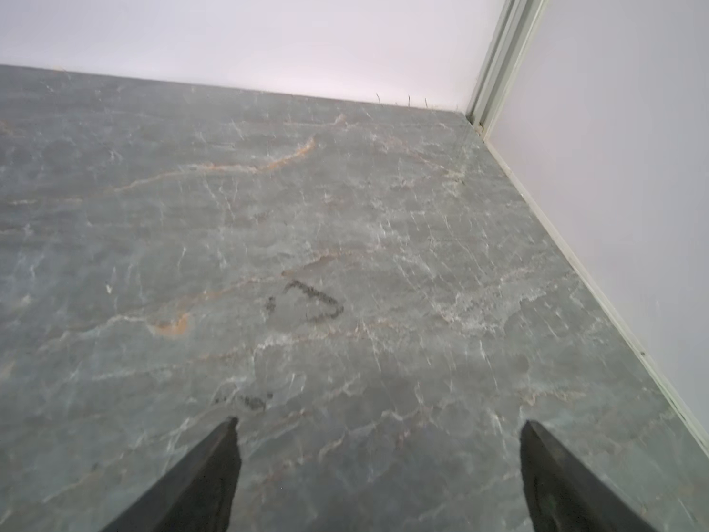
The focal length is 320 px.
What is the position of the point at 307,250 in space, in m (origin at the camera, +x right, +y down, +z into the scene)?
(-0.034, -0.011, 0.242)

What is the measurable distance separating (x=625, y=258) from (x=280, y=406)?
311 millimetres

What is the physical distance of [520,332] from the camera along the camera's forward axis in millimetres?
219

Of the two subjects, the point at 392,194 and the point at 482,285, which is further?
the point at 392,194

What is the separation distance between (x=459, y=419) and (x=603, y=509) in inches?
4.85

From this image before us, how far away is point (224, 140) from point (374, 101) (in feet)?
0.764

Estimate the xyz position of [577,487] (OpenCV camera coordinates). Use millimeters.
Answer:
(48, 44, 66)

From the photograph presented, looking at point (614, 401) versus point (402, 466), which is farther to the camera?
point (614, 401)

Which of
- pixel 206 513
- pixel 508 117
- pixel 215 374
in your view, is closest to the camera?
pixel 206 513

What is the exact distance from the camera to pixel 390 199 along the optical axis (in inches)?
11.50

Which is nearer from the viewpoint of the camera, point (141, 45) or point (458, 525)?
point (458, 525)

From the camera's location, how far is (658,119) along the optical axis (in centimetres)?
24.8

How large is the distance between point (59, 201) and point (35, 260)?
53mm

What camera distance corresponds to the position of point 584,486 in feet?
0.216

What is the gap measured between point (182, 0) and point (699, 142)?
49.7 centimetres

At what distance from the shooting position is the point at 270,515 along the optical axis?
14.5 centimetres

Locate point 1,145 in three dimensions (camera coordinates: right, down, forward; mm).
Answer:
(-276, -89, 271)

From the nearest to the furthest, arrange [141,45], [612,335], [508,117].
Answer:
[612,335] → [141,45] → [508,117]

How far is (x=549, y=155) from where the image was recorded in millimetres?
361

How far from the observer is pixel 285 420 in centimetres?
16.8

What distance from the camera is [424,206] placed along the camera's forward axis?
292 mm

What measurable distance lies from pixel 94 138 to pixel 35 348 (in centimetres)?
19.2

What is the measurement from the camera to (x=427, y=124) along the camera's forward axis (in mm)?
399
